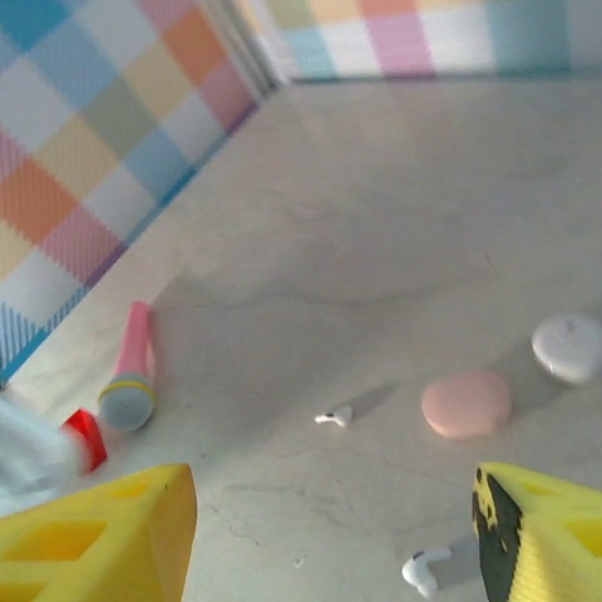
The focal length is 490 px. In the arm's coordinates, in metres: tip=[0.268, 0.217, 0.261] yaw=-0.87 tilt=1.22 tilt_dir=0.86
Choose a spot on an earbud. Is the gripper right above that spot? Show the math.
Earbud: pixel (415, 571)
Spot straight below the gripper: below the picture
Offset right in the picture ≈ -0.047 m
Offset up in the picture ≈ 0.040 m
Picture right, in the arm's axes = (cos(yaw), sin(yaw)) = (cos(-0.87), sin(-0.87)) = (0.645, -0.764)
Picture up, in the arm's axes = (-sin(yaw), cos(yaw)) = (0.764, 0.645)
Move = offset right × picture right + offset up × picture up = -0.047 × (0.645, -0.764) + 0.040 × (0.764, 0.645) = (0.000, 0.062) m
Target = tip + move = (0.268, 0.217) + (0.000, 0.062) = (0.268, 0.279) m
Length of the move = √(0.000² + 0.062²) = 0.062 m
Lined up (within 0.02 m)? 0.062 ≥ 0.02, so no
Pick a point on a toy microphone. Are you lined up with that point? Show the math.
Toy microphone: pixel (128, 398)
Spot straight below the gripper: below the picture
Offset right in the picture ≈ -0.299 m
Offset up in the picture ≈ 0.208 m
Picture right, in the arm's axes = (cos(yaw), sin(yaw)) = (cos(-0.87), sin(-0.87)) = (0.645, -0.764)
Picture up, in the arm's axes = (-sin(yaw), cos(yaw)) = (0.764, 0.645)
Move = offset right × picture right + offset up × picture up = -0.299 × (0.645, -0.764) + 0.208 × (0.764, 0.645) = (-0.034, 0.363) m
Target = tip + move = (0.268, 0.217) + (-0.034, 0.363) = (0.234, 0.580) m
Length of the move = √((-0.034)² + 0.363²) = 0.365 m
Lined up (within 0.02 m)? 0.365 ≥ 0.02, so no
